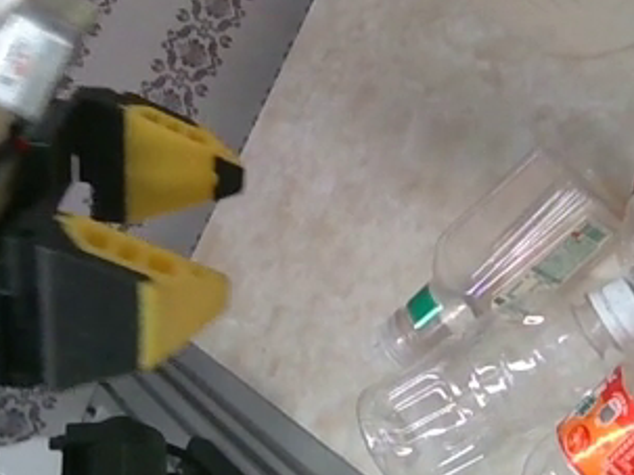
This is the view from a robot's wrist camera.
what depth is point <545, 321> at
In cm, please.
46.4
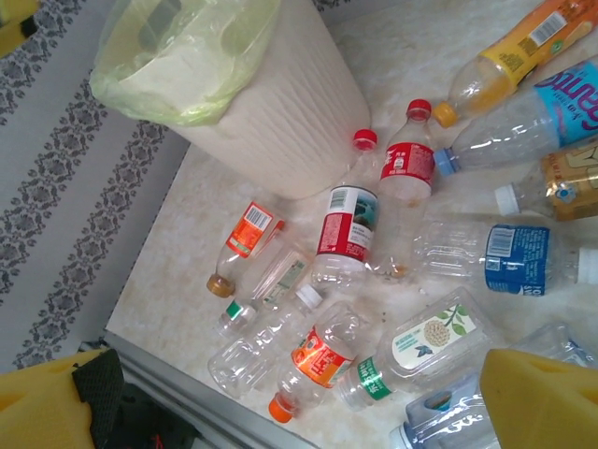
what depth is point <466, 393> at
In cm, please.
34.1
